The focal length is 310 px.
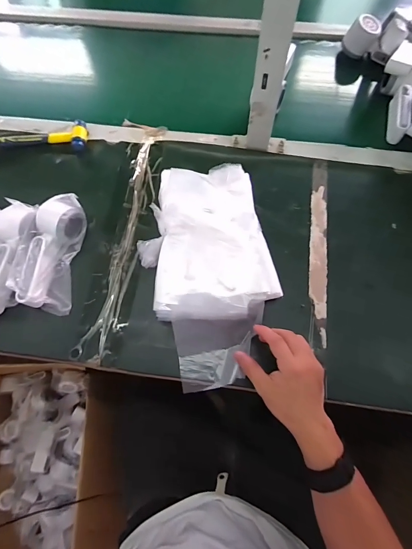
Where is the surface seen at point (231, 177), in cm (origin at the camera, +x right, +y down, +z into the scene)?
(4.0, -15.3, 48.9)

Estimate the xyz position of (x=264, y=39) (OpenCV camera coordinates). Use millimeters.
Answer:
(73, -295, 388)

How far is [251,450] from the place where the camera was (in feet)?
1.831

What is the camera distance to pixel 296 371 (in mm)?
389

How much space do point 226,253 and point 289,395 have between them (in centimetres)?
20.0

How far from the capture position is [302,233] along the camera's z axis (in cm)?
51.5

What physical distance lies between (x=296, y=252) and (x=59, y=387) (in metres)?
0.834

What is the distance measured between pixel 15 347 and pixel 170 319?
254 mm

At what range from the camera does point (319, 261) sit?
49.7 centimetres

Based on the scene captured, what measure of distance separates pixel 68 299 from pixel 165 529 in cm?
38.7

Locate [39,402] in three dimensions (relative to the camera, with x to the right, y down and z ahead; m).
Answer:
(-0.493, 0.380, 0.917)

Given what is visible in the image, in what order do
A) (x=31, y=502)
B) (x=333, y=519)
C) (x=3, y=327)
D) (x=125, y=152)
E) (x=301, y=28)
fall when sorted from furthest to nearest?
1. (x=31, y=502)
2. (x=301, y=28)
3. (x=125, y=152)
4. (x=3, y=327)
5. (x=333, y=519)

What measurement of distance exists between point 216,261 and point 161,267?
7.9 cm

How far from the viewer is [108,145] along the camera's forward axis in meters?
0.581

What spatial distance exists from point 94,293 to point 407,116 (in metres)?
0.610

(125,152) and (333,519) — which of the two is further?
(125,152)

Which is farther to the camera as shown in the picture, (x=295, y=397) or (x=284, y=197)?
(x=284, y=197)

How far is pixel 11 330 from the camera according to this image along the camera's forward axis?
0.481 meters

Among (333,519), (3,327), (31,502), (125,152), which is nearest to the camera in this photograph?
(333,519)

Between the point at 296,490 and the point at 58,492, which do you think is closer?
the point at 296,490

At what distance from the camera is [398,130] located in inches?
21.54

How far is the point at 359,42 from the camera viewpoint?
624 millimetres

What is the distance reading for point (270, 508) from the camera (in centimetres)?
51.6
